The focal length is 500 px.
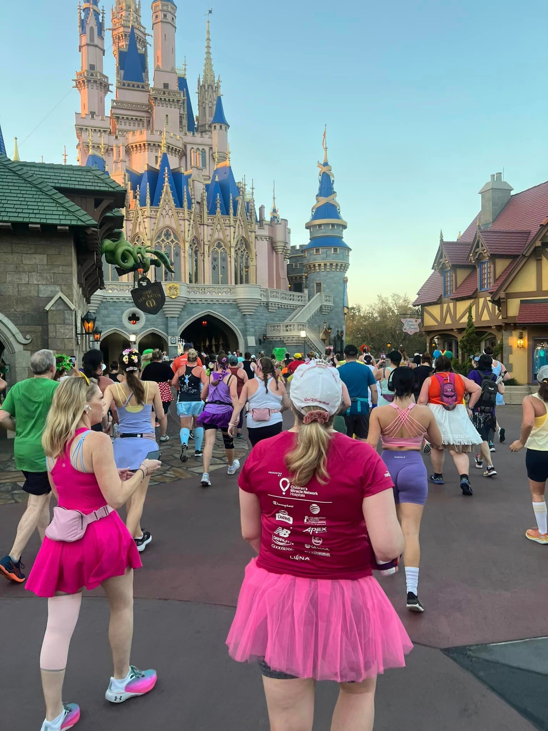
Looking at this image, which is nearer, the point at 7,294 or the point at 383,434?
the point at 383,434

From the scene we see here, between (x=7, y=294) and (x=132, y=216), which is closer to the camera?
(x=7, y=294)

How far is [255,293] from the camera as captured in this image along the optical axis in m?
37.9

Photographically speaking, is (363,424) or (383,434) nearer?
(383,434)

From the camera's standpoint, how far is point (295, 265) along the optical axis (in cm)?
6078

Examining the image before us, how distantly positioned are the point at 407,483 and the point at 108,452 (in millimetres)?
2149

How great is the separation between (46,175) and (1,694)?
10991 mm

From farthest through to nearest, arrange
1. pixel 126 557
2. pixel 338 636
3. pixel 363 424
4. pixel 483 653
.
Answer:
pixel 363 424
pixel 483 653
pixel 126 557
pixel 338 636

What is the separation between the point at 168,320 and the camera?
3547 cm

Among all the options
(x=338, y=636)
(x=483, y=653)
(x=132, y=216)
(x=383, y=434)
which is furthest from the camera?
(x=132, y=216)

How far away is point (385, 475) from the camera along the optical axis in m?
1.72

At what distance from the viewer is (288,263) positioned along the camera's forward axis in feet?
201

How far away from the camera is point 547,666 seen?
293 cm

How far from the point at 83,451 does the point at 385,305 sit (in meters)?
56.7

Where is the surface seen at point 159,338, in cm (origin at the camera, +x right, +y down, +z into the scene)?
(-928, -221, 4084)

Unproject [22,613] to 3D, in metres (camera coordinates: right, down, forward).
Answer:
(-1.82, 1.79, 3.64)

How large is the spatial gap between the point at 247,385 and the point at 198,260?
3738 cm

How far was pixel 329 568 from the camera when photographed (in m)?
1.77

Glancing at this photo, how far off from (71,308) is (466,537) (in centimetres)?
829

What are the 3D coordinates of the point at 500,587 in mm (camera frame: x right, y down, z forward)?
(1780, 1747, 3975)

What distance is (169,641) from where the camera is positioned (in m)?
3.25

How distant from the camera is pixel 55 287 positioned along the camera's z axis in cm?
1023

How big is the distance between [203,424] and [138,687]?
15.6ft
